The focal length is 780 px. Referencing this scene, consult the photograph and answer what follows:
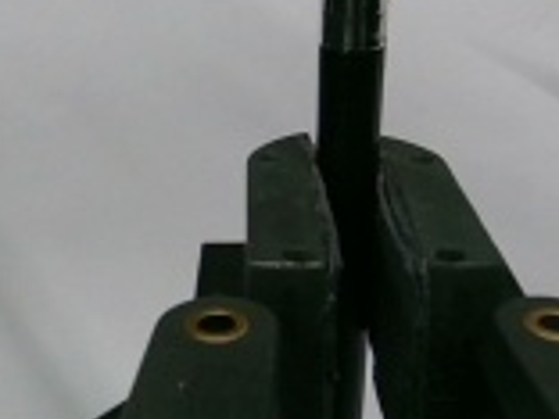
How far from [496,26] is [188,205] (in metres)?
0.163

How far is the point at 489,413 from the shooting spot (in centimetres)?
7.7

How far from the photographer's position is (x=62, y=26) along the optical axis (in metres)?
0.336

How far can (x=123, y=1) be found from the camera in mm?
349

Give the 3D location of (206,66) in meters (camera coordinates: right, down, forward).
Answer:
(-0.030, -0.059, 0.316)

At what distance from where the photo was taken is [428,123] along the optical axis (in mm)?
291

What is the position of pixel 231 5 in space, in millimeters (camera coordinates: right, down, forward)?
(-22, -93, 347)

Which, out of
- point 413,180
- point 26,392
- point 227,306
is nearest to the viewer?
point 227,306

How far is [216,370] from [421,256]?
2.5 centimetres

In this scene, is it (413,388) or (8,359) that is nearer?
(413,388)

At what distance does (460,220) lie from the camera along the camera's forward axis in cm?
8.6

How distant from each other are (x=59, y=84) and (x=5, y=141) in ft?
0.119

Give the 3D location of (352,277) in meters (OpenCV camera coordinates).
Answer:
(0.009, 0.008, 0.098)

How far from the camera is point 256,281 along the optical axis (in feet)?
0.255

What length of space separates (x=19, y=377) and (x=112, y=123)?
0.353 ft

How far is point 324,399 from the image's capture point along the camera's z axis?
8.1cm

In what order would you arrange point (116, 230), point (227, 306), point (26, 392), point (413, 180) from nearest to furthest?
point (227, 306)
point (413, 180)
point (26, 392)
point (116, 230)

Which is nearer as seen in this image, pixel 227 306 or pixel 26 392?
pixel 227 306

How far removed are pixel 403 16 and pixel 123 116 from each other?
13.2 centimetres

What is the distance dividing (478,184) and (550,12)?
117mm

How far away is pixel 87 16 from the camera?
1.122 ft

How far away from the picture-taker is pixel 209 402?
61mm
